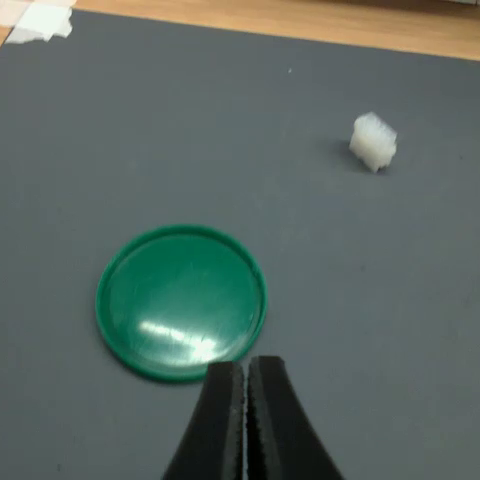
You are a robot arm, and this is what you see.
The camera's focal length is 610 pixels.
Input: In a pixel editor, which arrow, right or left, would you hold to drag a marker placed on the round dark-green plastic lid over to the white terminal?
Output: right
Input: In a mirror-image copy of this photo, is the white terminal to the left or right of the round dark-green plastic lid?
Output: left
